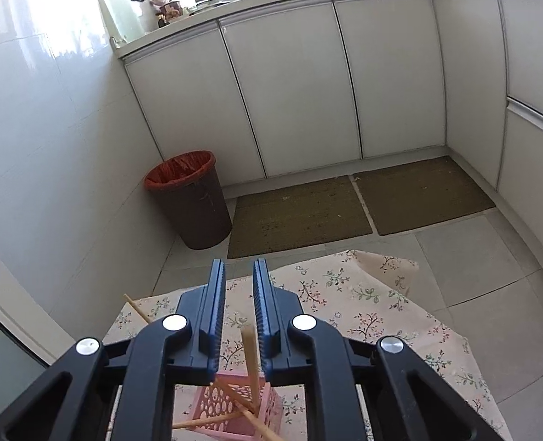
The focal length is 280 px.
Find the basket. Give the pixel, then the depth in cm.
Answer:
[239,422], 29.1 cm

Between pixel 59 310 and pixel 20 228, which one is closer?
pixel 20 228

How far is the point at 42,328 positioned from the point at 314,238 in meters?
0.811

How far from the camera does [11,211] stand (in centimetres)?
39.8

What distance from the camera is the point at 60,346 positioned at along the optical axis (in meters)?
0.369

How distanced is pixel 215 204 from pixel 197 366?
925 mm

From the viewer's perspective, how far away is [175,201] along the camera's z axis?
2.902ft

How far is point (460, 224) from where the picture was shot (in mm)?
793

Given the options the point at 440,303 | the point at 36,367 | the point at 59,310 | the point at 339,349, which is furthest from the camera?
the point at 440,303

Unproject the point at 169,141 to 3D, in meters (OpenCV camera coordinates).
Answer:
(-0.405, -0.317, 1.056)

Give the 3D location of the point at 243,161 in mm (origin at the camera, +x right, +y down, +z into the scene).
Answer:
(-108, -237, 1110)

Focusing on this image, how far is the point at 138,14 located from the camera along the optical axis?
3.083 ft

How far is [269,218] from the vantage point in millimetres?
1082

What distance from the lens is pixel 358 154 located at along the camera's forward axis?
1086 mm

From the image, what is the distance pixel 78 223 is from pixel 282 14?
2.940ft

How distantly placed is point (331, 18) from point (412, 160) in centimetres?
67.3

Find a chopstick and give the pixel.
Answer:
[251, 360]

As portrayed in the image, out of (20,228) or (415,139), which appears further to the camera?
(415,139)

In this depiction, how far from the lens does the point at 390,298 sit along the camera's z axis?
39.6 cm
